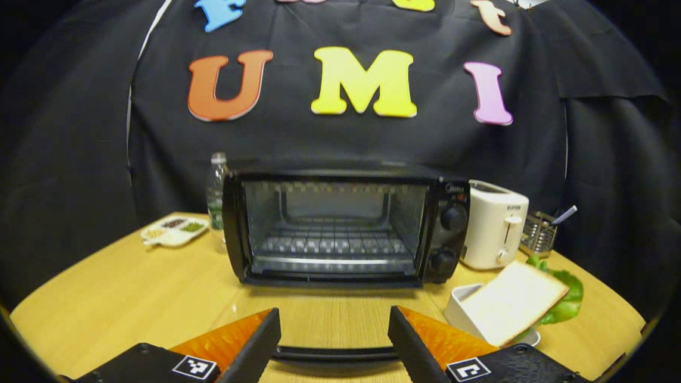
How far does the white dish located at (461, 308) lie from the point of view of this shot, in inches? From the look of it, the white dish located at (461, 308) is 8.9 inches from the camera.
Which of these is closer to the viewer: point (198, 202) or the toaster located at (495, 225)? Between point (198, 202) and the toaster located at (495, 225), the one that comes first in depth is the toaster located at (495, 225).
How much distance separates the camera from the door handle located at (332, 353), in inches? From the viewpoint of this photo, the door handle located at (332, 353) is 7.3 inches away.
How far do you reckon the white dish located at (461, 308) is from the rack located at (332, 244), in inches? The Euclidean distance from the white dish located at (461, 308) to the rack located at (332, 244) measures 9.7 inches.
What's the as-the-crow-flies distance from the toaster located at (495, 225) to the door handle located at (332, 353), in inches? The real-world distance between the toaster located at (495, 225) and the door handle located at (332, 353) is approximately 13.1 inches.
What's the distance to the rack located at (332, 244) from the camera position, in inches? The z-distance from the camera to the rack located at (332, 244) is 16.2 inches.
